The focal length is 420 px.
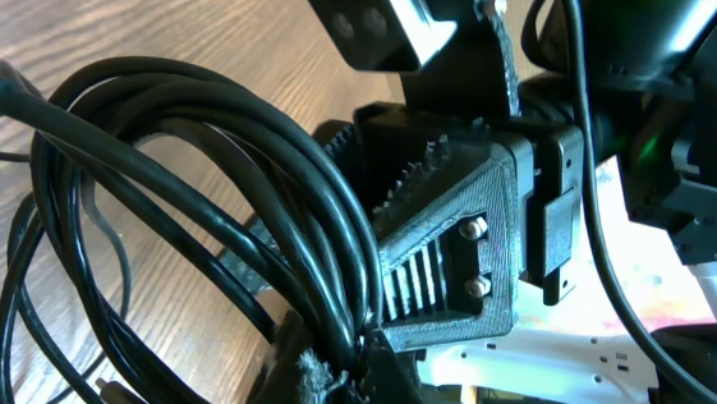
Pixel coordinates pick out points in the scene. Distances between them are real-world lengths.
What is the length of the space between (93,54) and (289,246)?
309mm

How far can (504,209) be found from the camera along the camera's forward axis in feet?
0.398

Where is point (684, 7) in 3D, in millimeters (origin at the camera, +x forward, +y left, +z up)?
(149, -117, 70)

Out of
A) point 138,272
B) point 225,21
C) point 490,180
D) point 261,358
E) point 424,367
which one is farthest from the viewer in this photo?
point 261,358

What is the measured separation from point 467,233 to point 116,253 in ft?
0.946

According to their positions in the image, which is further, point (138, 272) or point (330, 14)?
point (138, 272)

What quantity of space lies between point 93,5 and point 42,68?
0.068 meters

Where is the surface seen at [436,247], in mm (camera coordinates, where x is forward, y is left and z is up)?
(123, -23, -13)

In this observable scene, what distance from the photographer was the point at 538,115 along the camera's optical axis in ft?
0.542

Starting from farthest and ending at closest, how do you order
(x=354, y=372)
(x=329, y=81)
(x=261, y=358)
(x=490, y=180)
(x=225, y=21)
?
1. (x=329, y=81)
2. (x=261, y=358)
3. (x=225, y=21)
4. (x=490, y=180)
5. (x=354, y=372)

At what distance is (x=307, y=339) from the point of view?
0.265 ft

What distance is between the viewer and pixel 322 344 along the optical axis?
0.086 meters

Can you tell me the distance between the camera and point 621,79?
6.75 inches

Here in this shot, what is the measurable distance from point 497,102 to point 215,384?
37.5 cm

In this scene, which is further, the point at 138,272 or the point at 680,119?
the point at 138,272

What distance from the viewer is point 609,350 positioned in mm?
367

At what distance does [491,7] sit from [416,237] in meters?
0.073

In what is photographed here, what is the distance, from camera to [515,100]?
14.3 centimetres

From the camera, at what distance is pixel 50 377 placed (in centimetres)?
26.6

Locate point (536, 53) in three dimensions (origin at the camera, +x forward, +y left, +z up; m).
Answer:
(0.186, -0.080, 0.067)

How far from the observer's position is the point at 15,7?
25.4cm

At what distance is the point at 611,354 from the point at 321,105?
45.3 centimetres
